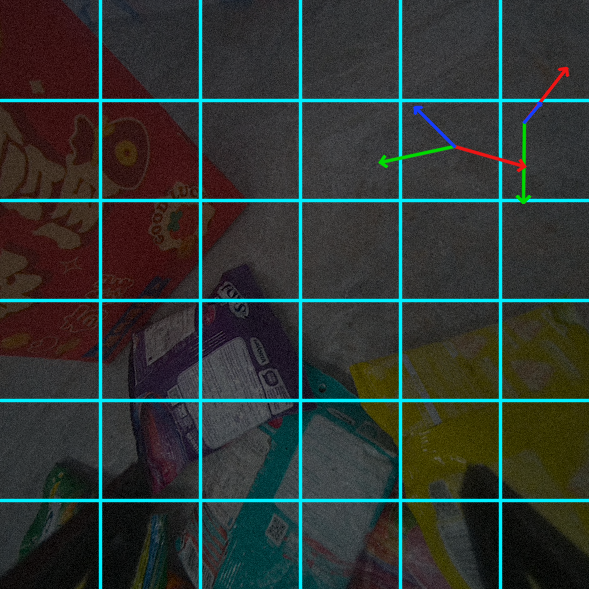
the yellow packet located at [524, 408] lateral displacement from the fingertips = Right: 4.3 inches.
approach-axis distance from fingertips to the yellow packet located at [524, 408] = 2.4 inches.
